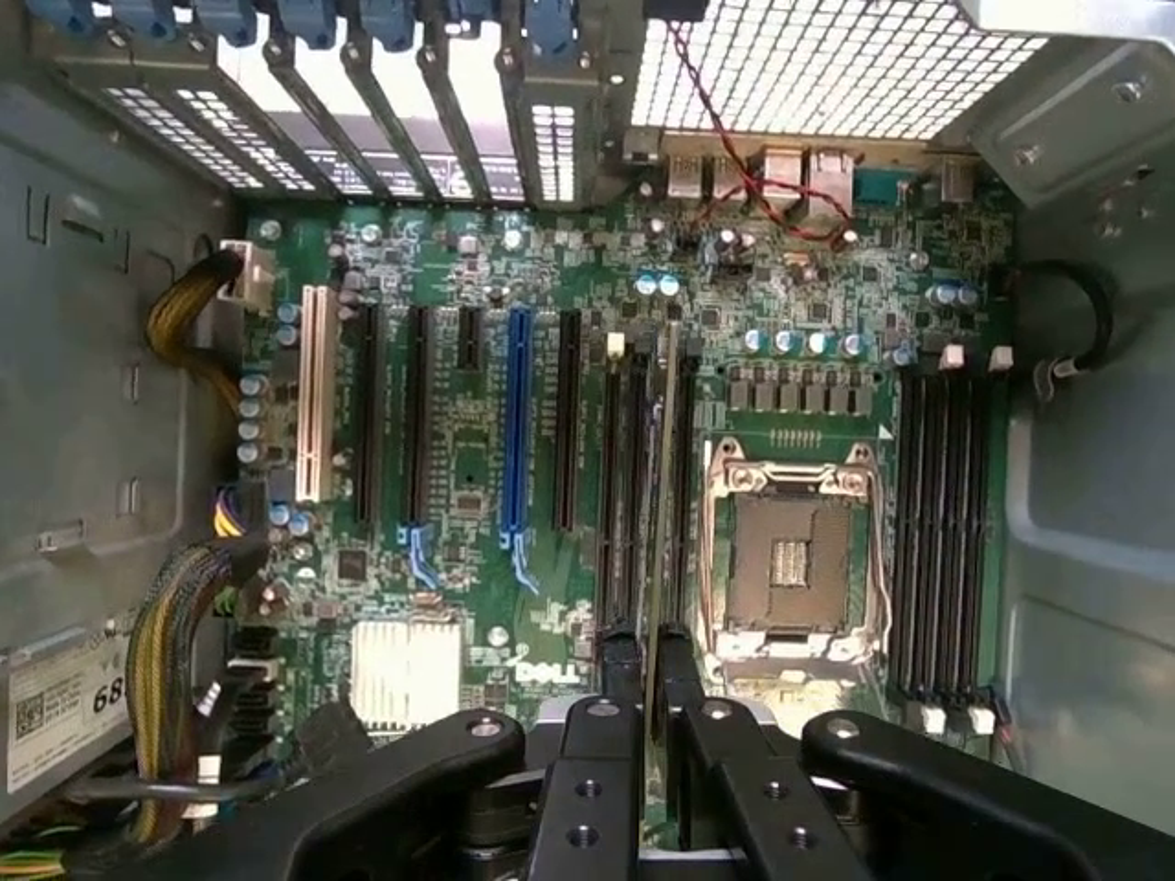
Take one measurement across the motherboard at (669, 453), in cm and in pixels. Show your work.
Real size ≈ 31.5 cm
Edge pixels: (237, 455), (1001, 453)
Size in pixels = sqrt((1001 - 237)^2 + (455 - 453)^2) = 764 px
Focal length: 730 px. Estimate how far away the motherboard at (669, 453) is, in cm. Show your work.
Distance from the camera = focal length * real size / size in pixels = 730 * 31.5 / 764 = 30.1 cm
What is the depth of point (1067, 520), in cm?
26.9
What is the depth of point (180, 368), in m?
0.260
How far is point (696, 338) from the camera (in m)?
0.280
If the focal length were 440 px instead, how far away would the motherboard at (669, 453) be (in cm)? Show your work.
Distance from the camera = focal length * real size / size in pixels = 440 * 31.5 / 764 = 18.1 cm
